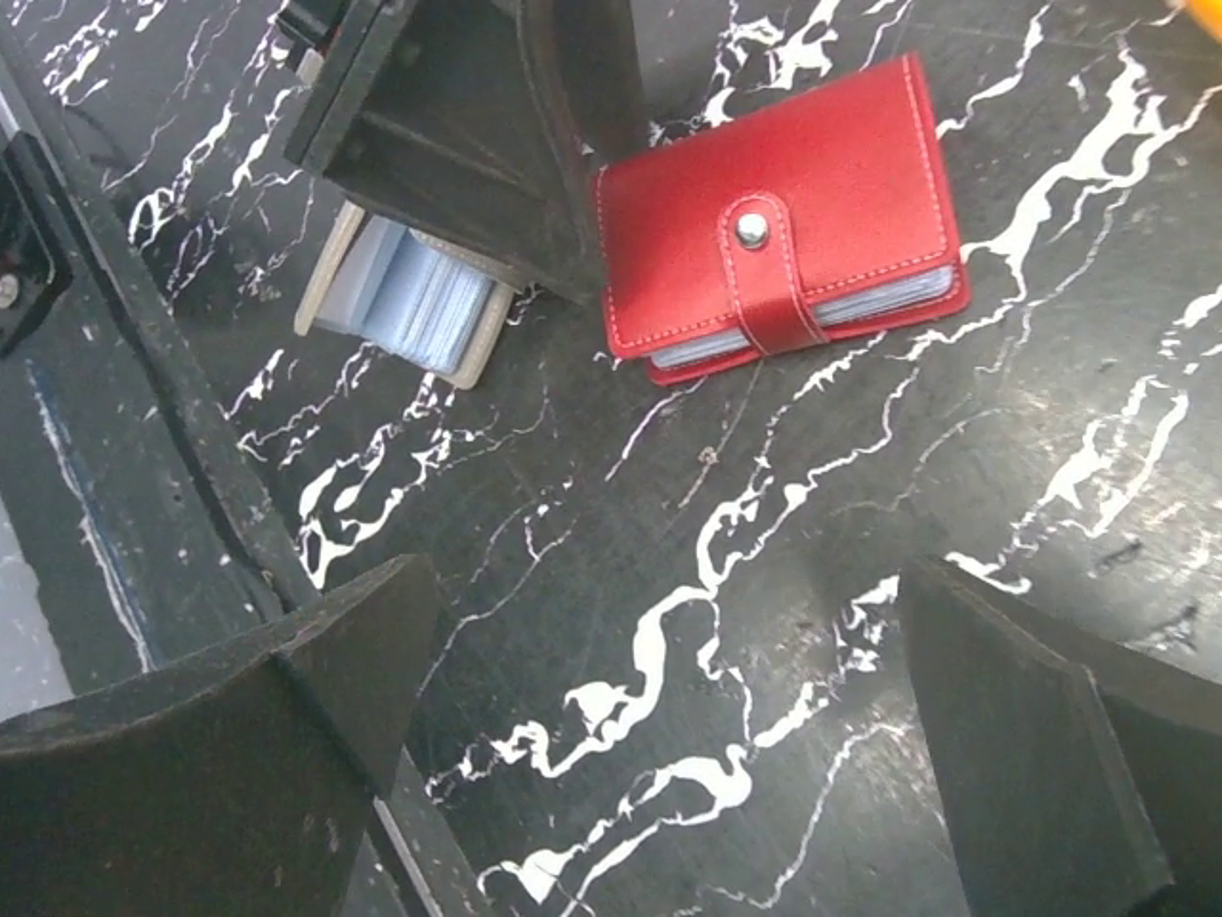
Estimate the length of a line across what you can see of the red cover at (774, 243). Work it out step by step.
Real size: about 6.8 cm
Edge pixels: (744, 120), (800, 346)
Size in pixels = sqrt((800 - 744)^2 + (346 - 120)^2) = 233 px
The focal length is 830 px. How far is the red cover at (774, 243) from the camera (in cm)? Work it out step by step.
Depth = focal length * real size / size in pixels = 830 * 6.8 / 233 = 24.2 cm
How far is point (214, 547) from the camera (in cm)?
37.3
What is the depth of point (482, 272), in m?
0.302
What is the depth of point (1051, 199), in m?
0.235
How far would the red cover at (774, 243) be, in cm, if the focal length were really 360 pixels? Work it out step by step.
Depth = focal length * real size / size in pixels = 360 * 6.8 / 233 = 10.5 cm
